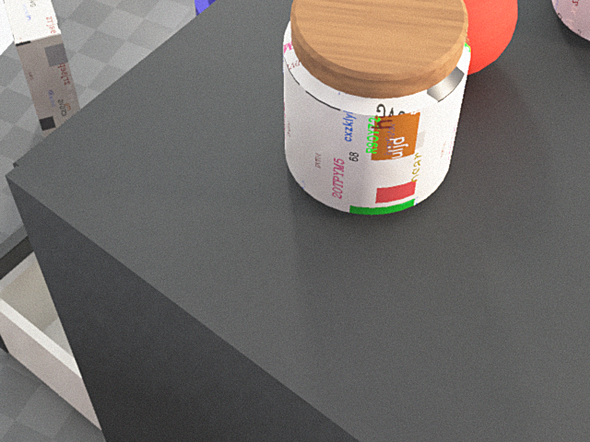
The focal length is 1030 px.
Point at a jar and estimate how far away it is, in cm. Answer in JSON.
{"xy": [372, 98], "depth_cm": 43.5}
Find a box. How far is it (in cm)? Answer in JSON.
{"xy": [43, 61], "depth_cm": 86.9}
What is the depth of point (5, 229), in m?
0.968
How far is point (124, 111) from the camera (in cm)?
54.1
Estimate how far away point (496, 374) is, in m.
0.453
